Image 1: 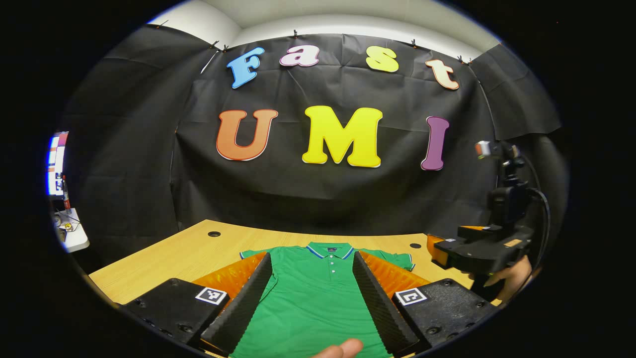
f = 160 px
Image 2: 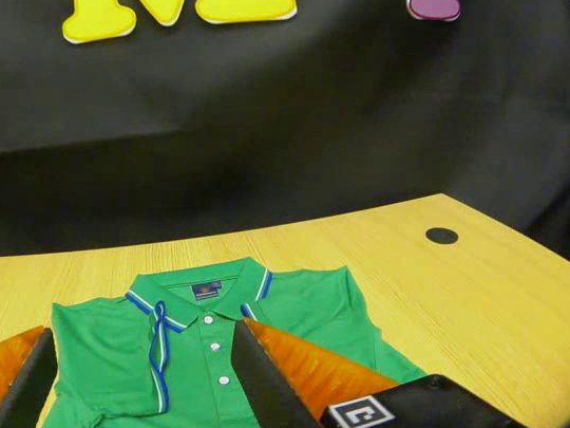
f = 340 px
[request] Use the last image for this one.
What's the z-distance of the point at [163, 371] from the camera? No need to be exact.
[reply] From where the picture was taken, the point at [163, 371] is about 243 millimeters away.
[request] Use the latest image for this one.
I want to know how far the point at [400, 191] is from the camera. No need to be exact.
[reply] The distance between the camera and the point at [400, 191] comes out to 598 millimeters.
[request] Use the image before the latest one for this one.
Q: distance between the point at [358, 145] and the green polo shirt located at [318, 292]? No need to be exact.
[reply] Straight-line distance, the point at [358, 145] to the green polo shirt located at [318, 292]: 587 millimeters.
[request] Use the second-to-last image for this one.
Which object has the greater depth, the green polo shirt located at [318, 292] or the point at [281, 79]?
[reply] As for the green polo shirt located at [318, 292] and the point at [281, 79], the farther away is the point at [281, 79].
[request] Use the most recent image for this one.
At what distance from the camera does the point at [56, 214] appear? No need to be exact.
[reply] Seen from the camera, the point at [56, 214] lies at a depth of 383 millimeters.
